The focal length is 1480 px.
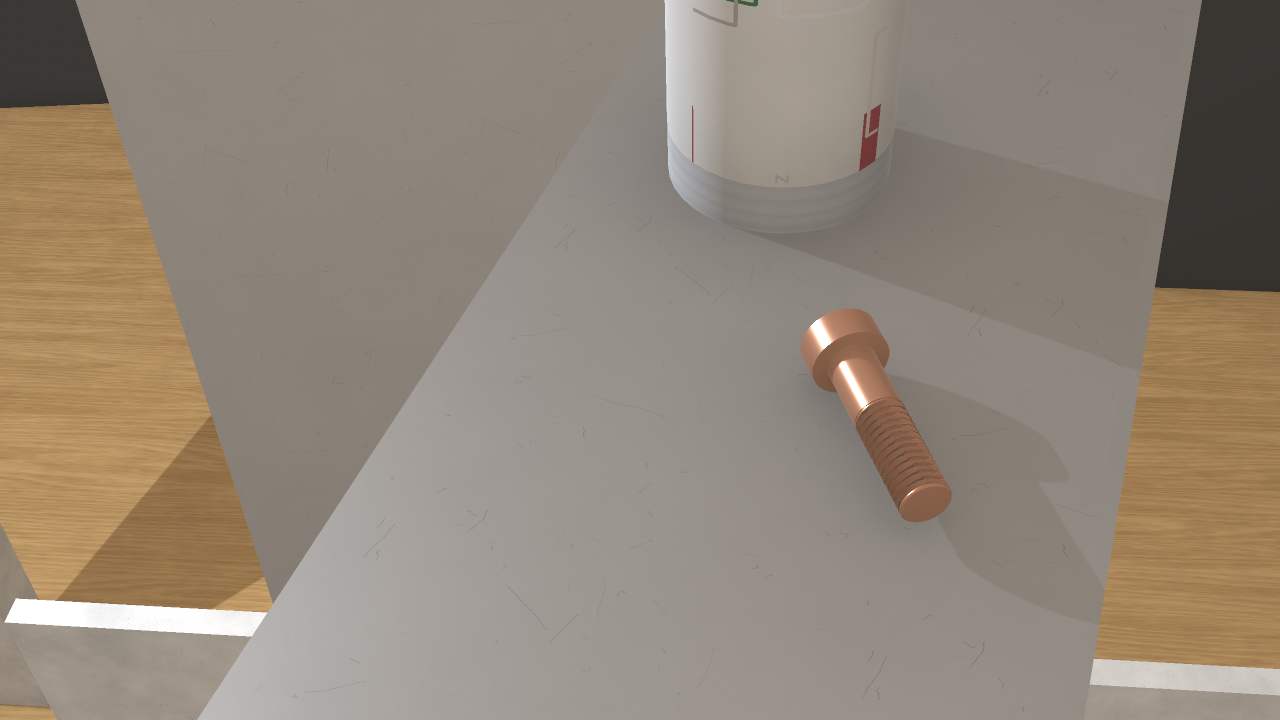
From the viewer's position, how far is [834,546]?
31.1 centimetres

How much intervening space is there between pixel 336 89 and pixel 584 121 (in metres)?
0.097

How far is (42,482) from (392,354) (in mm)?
1727

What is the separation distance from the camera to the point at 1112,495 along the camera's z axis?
12.57 inches

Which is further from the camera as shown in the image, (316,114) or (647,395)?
(316,114)

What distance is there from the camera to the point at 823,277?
1.227ft

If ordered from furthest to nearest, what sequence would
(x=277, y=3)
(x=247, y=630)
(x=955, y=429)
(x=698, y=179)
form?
(x=247, y=630) > (x=277, y=3) > (x=698, y=179) > (x=955, y=429)

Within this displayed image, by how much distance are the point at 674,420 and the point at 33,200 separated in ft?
8.588

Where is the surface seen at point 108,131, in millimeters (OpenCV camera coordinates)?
(-1021, -439, 2843)

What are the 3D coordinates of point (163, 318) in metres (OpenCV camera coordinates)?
(-0.787, -0.069, 2.446)

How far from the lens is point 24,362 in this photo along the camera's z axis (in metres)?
2.378

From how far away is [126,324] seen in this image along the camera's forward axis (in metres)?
2.438

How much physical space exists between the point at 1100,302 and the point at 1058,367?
0.027 m

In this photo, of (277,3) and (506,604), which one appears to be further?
(277,3)

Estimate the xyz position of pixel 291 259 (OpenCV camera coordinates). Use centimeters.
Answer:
(-14.4, -4.2, 61.2)

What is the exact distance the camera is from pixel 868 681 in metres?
0.287

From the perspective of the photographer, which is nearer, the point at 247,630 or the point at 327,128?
the point at 327,128

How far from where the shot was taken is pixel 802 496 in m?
0.322

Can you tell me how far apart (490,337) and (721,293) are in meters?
0.059

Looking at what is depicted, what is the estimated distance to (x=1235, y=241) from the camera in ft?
7.705

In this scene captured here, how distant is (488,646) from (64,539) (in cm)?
198.7

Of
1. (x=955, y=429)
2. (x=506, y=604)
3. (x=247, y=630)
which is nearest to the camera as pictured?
(x=506, y=604)

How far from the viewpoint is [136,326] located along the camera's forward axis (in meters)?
2.433
